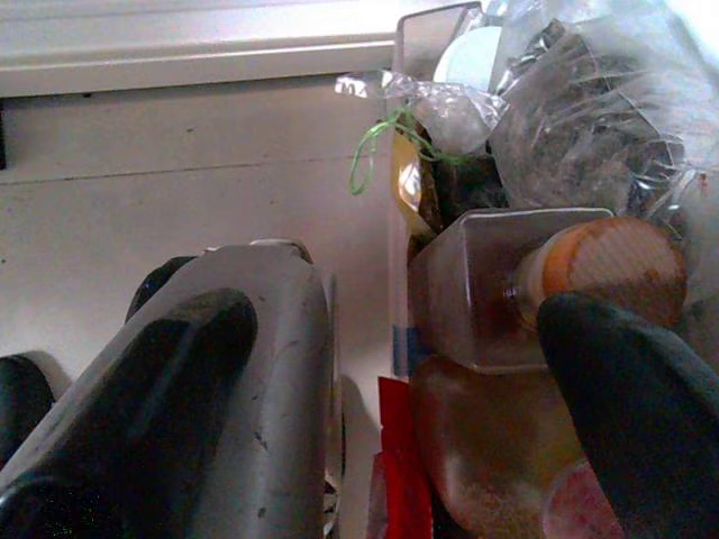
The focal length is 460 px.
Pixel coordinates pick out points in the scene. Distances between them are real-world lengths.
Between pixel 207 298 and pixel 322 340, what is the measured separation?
0.05m

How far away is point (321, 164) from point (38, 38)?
12.61 inches

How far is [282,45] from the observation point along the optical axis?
48.1 centimetres

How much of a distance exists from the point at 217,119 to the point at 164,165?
0.08m

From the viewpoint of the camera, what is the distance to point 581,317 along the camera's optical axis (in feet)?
0.29

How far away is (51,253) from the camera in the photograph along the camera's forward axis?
50.2 centimetres

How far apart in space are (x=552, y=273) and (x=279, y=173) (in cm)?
44.2

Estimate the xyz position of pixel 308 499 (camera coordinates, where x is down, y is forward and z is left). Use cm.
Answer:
(4.9, 9.6, 1.1)

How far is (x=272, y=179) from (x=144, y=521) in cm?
47.5

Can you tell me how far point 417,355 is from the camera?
227 mm

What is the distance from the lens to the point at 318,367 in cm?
12.0

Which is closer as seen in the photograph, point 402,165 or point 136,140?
point 402,165

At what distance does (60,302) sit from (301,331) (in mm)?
487

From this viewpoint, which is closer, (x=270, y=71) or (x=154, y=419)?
(x=154, y=419)

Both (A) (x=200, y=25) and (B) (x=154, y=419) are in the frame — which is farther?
(A) (x=200, y=25)

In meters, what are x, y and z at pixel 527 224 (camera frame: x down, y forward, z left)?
(-0.012, 0.135, -0.049)

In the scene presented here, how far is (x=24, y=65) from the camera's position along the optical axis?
0.49 meters

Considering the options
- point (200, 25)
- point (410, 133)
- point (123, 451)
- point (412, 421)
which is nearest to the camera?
point (123, 451)

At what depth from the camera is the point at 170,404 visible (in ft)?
0.21

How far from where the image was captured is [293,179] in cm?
51.0

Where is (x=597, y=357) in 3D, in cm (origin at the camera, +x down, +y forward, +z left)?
(1.6, 8.0, -4.2)

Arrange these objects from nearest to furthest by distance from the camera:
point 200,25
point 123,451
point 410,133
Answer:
point 123,451 < point 410,133 < point 200,25

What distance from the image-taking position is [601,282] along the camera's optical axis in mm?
98
